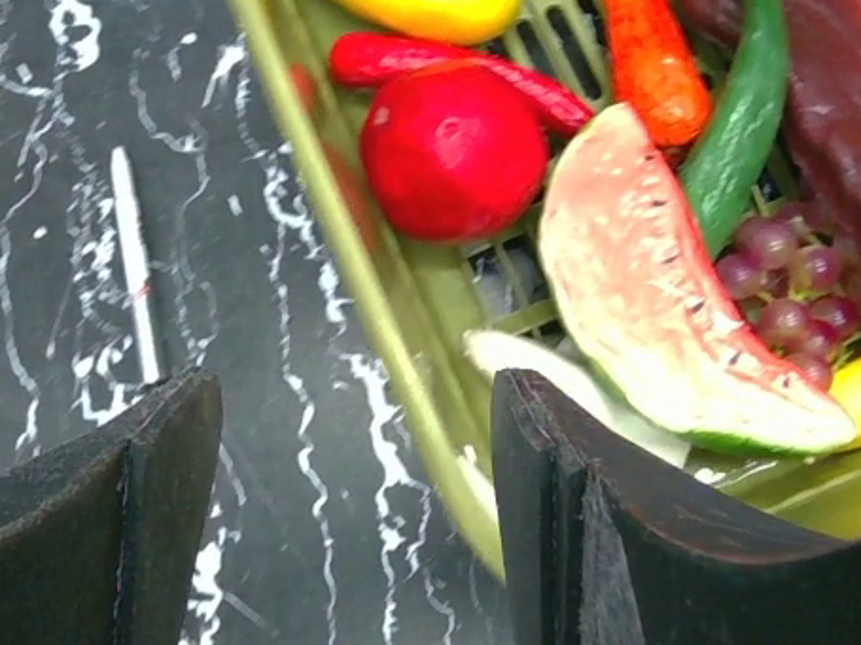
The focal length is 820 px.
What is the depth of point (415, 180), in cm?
30.7
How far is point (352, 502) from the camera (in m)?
0.377
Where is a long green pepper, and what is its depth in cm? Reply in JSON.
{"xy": [729, 157], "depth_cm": 31.4}
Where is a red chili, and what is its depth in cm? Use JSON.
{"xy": [371, 55], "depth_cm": 35.6}
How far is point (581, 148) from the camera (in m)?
0.321
